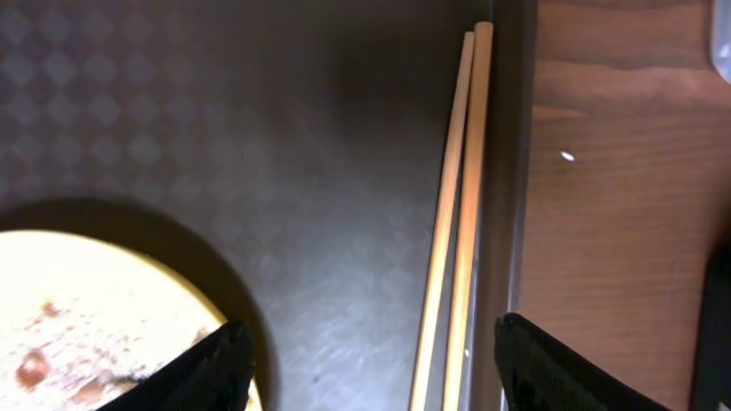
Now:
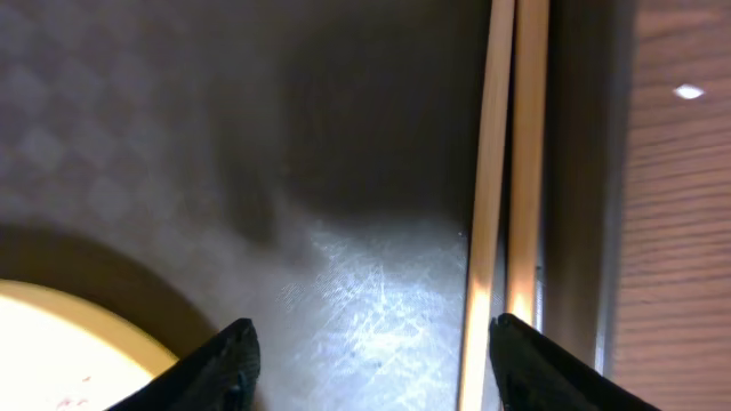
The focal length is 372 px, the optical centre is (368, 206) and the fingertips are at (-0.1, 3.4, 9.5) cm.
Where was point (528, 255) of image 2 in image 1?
[469, 252]
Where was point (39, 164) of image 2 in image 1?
[139, 161]
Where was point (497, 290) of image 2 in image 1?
[447, 275]
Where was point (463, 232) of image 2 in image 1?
[428, 230]
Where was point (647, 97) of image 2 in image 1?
[541, 156]
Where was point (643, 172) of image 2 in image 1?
[541, 203]
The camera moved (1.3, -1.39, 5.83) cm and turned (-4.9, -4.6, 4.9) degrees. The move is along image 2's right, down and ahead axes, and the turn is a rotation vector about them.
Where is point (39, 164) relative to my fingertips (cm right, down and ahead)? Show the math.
Match in image 1: (139, 161)
Lens distortion: small
With the camera's turn undone = (139, 161) rotated by (4.9, 4.6, -4.9) degrees = (172, 149)
Shift in x = 172 - 39 = 133 px
Pixels from centre = 172 - 368 = -196 px
Depth = (focal length * move right - pixels from centre * move ahead) / shift = (372 * 1.3 - (-196) * 5.83) / 133 = (483.6 - (-1142.68)) / 133 = 1626.28 / 133 = 12.2 cm
Right of the camera ~ -11.0 cm
Down from the camera ~ -1.4 cm
From the fingertips = (right, down, depth) - fingertips = (-11.0, -1.4, 12.2) - (-0.1, 3.4, 9.5) = (-10.9, -4.8, 2.7) cm
Is that point where the fingertips would close? no
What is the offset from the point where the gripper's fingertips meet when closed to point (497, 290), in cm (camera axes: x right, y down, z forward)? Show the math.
Match in image 1: (447, 275)
Lens distortion: small
With the camera's turn undone = (447, 275) rotated by (4.9, 4.6, -4.9) degrees = (482, 235)
Shift in y = 235 - 290 = -55 px
Pixels from centre = 235 - 206 = 29 px
Depth = (focal length * move down - pixels from centre * move ahead) / shift = (372 * (-1.39) - 29 * 5.83) / (-55) = (-517.08 - 169.07) / (-55) = -686.15 / (-55) = 12.5 cm
Right of the camera = (x - centre x) * depth / focal length = (497 - 368) * 12.5 / 372 = 4.3 cm
Down from the camera = (y - centre y) * depth / focal length = (290 - 206) * 12.5 / 372 = 2.8 cm
From the fingertips = (right, down, depth) - fingertips = (4.3, 2.8, 12.5) - (-0.1, 3.4, 9.5) = (4.4, -0.6, 3.0) cm
Is that point where the fingertips would close? no
